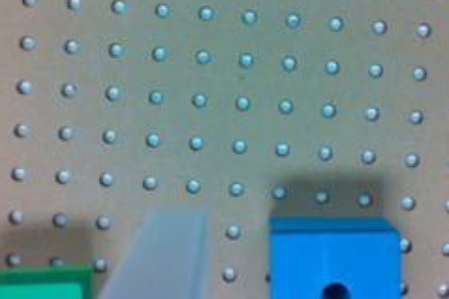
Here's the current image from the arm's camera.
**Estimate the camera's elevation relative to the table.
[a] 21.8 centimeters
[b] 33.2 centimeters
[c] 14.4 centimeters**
b

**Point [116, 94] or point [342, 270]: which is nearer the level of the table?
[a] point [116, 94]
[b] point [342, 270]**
a

